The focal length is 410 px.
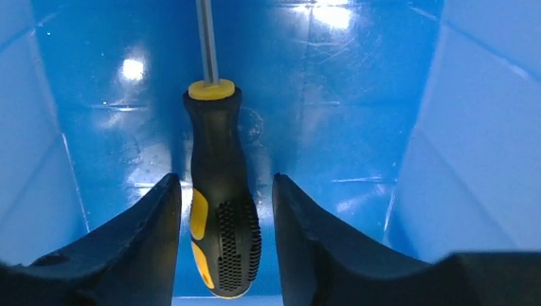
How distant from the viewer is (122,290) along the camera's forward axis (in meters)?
0.07

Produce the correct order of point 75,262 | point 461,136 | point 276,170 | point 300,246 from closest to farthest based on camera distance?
point 75,262 → point 300,246 → point 461,136 → point 276,170

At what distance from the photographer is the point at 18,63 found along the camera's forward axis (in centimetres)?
11.2

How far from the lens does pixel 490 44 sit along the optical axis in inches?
4.56

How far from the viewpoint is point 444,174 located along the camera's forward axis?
140mm

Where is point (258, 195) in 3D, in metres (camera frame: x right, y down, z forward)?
(-0.005, 0.017, 0.166)

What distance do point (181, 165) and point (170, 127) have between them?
0.02 m

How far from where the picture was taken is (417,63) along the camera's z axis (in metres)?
0.14

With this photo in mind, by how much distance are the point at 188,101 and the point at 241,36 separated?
0.03 meters

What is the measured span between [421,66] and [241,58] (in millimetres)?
61

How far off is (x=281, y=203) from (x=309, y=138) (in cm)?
4.1

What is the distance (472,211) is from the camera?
12.8 centimetres

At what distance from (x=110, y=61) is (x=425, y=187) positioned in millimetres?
117

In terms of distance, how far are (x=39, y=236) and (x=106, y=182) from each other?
0.03 meters

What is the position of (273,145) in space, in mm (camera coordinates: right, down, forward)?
(1, -3, 154)

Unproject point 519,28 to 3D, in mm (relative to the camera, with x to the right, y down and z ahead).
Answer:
(62, -31, 106)

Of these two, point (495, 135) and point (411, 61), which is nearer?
point (495, 135)

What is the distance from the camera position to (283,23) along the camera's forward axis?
129 millimetres

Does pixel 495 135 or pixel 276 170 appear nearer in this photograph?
pixel 495 135

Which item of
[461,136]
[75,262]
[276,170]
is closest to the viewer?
[75,262]

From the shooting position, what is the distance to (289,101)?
0.476 feet

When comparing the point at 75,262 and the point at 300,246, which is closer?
the point at 75,262

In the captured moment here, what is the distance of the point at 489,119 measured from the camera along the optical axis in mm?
119
